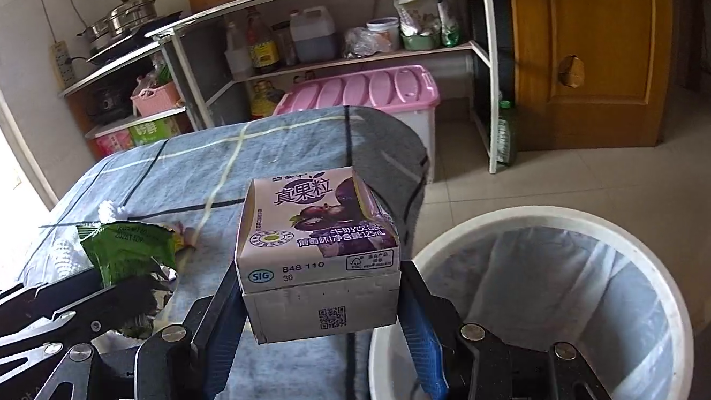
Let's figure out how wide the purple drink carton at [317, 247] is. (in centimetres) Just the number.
4.9
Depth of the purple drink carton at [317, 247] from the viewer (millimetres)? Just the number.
96
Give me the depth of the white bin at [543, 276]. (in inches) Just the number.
9.6
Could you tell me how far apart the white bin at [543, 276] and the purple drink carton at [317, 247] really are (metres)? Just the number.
0.260
